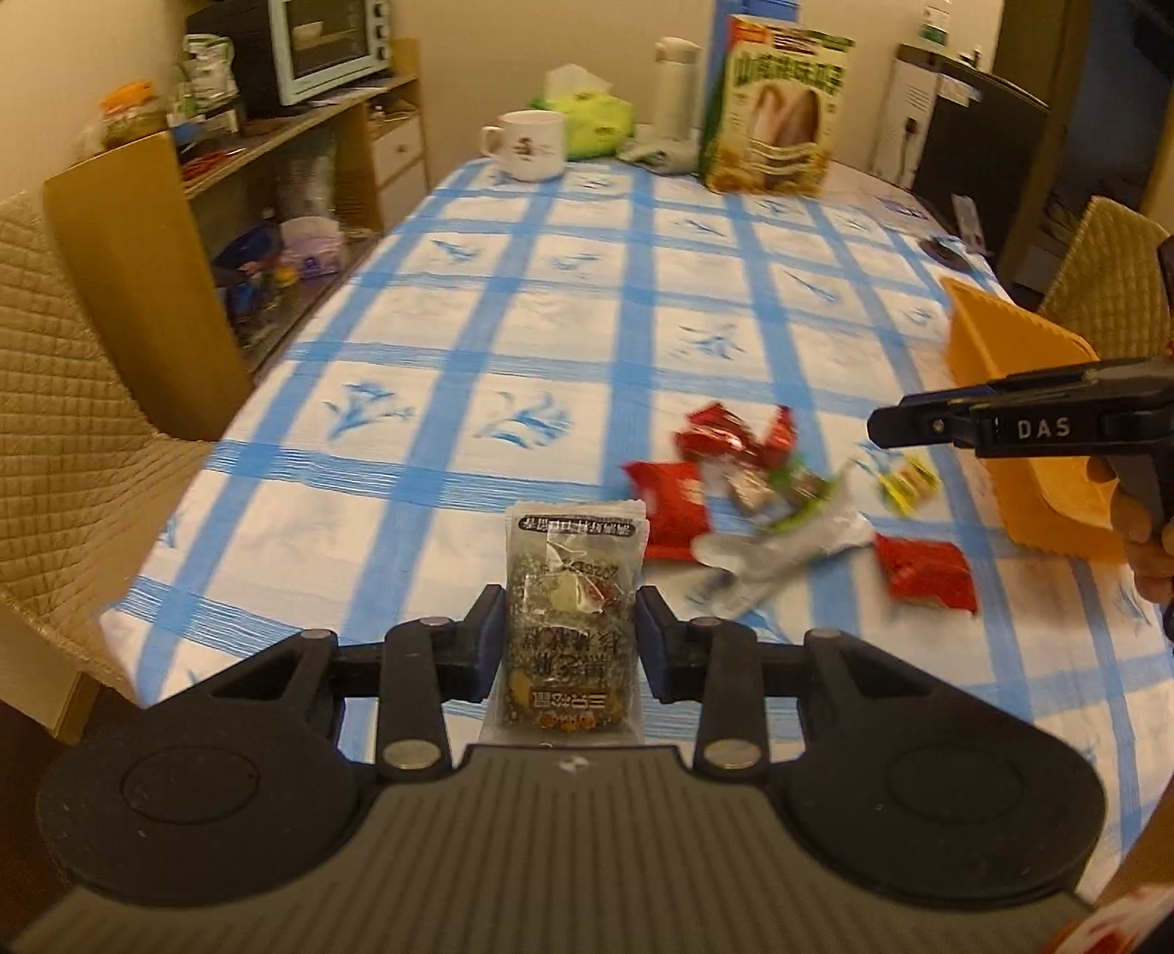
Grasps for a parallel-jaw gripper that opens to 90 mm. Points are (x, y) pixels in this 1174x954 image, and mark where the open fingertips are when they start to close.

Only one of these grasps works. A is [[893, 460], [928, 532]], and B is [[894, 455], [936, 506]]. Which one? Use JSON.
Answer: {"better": "B", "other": "slips"}

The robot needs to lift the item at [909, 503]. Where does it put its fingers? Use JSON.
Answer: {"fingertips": [[866, 500], [947, 481]]}

